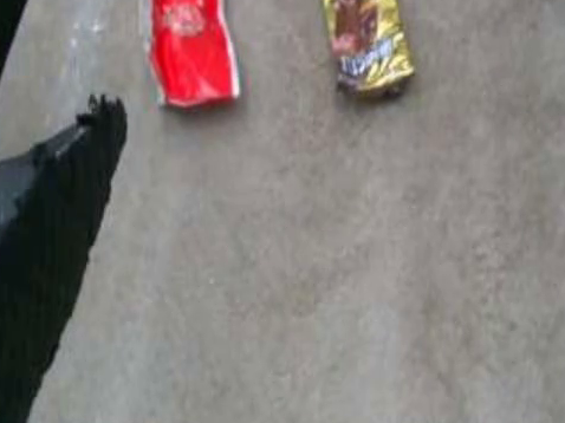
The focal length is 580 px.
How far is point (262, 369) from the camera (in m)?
0.451
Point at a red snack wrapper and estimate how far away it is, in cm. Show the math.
Position in the image: (189, 44)
Edge pixels: (145, 45), (228, 31)
Apparent size = sqrt((228 - 145)^2 + (45 - 31)^2) = 84 px
Physical size: about 8.7 cm
Depth = focal length * physical size / apparent size = 580 * 8.7 / 84 = 60.1 cm
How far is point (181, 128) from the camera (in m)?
0.582
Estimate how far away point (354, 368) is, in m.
0.435
